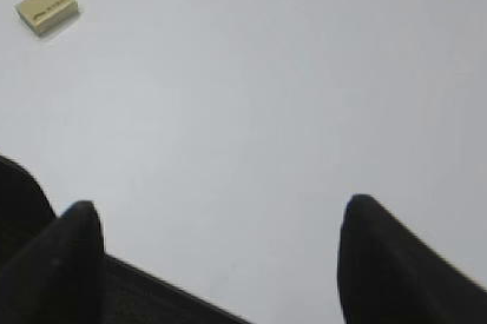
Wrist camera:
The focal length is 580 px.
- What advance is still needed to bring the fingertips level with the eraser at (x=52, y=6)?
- 26.6 cm
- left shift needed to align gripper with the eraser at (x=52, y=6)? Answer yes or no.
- yes
